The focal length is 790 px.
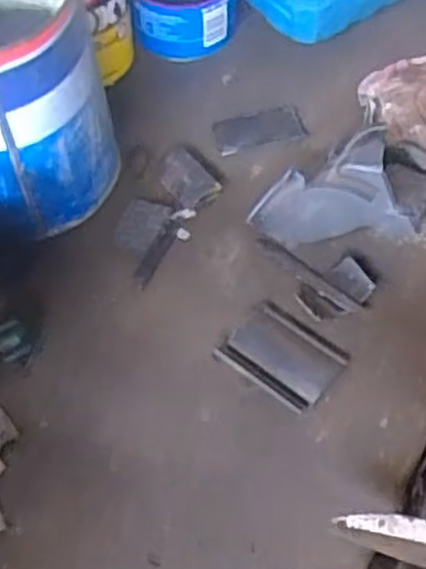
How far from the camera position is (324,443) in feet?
1.795

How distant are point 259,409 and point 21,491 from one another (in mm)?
173

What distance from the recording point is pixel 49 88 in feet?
1.722

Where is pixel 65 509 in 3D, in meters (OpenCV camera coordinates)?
(-0.099, 0.151, 0.528)

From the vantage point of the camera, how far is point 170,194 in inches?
25.98

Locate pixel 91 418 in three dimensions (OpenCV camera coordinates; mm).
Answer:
(-87, 96, 560)

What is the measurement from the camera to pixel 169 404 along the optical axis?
564 mm

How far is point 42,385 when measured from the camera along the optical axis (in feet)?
1.880

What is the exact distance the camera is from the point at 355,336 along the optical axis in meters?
0.584

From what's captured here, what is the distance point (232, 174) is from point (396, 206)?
0.151 meters

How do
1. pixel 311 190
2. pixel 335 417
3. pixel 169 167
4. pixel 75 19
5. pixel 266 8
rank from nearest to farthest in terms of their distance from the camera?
pixel 75 19
pixel 335 417
pixel 311 190
pixel 169 167
pixel 266 8

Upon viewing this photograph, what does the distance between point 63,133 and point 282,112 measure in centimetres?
22.8

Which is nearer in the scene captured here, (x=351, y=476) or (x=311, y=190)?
(x=351, y=476)

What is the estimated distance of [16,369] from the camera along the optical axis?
573mm

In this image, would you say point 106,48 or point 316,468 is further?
point 106,48

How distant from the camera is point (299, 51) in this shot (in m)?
0.742

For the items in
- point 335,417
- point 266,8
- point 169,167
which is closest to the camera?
point 335,417

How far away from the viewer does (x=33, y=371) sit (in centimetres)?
57.7

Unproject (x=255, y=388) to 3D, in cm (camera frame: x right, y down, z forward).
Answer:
(3.0, 7.4, 56.1)

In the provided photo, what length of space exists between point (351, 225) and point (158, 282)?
0.512ft

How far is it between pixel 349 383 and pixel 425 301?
0.321 feet

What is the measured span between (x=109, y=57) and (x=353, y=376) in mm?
361

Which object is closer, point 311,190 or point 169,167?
point 311,190
